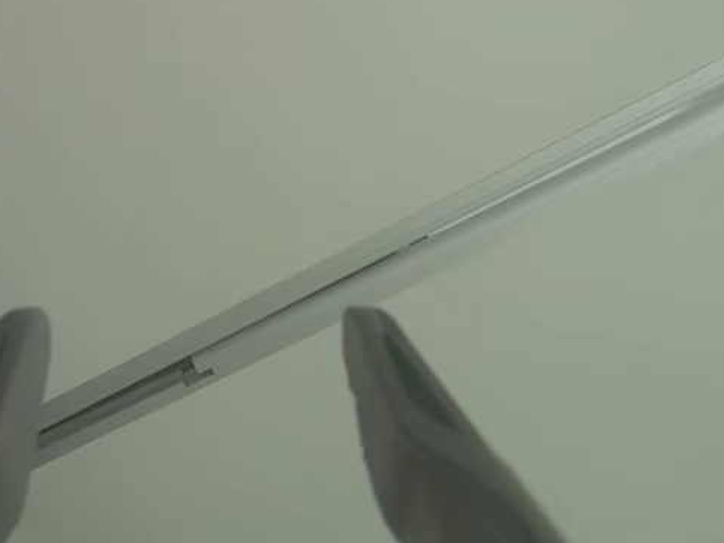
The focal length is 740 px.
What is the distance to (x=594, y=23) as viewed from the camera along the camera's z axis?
0.73m

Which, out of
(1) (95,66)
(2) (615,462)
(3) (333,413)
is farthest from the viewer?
(2) (615,462)

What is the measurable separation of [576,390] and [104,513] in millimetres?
539

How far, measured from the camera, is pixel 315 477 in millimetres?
852

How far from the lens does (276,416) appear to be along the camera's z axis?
80.7cm

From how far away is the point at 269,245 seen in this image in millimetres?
724

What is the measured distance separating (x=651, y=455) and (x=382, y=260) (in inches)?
16.75

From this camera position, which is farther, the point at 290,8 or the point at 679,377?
the point at 679,377

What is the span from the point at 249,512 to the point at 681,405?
1.659ft

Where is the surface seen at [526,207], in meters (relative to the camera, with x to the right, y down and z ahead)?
(0.158, -0.064, 0.779)

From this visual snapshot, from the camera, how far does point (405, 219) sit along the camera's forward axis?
0.75 meters

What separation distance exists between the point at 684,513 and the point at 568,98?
55.9 cm

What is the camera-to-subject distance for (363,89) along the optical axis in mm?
689

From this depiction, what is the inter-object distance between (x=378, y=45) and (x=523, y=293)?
30.9 centimetres

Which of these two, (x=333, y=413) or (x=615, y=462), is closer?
(x=333, y=413)

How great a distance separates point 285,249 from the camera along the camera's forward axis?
73.1 cm

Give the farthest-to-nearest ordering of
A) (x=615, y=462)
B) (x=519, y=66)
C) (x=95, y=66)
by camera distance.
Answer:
1. (x=615, y=462)
2. (x=519, y=66)
3. (x=95, y=66)

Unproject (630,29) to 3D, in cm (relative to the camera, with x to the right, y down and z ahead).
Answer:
(24.6, -22.7, 74.0)

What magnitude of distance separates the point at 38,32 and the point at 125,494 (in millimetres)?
496

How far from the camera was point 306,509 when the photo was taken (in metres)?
0.86

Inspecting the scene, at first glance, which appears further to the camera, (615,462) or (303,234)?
(615,462)

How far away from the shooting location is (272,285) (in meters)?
0.74

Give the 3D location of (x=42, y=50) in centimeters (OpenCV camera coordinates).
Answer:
(-27.1, -18.9, 58.6)
